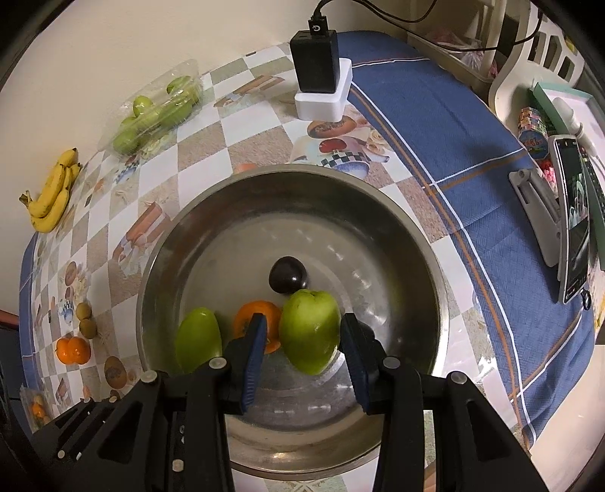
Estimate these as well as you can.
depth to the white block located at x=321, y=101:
19.4 cm
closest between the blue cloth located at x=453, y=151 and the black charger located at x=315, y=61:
the black charger
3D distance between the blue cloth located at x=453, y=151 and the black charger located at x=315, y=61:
16.5 cm
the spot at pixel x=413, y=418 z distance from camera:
4.8 cm
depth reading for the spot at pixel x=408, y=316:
14.9 cm
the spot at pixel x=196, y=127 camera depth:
25.4 cm
